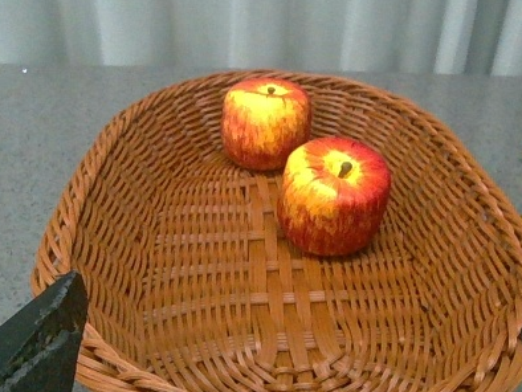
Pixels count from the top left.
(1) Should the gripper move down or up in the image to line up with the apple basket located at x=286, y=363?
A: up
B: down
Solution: B
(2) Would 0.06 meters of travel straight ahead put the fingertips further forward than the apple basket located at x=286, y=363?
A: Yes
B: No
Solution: B
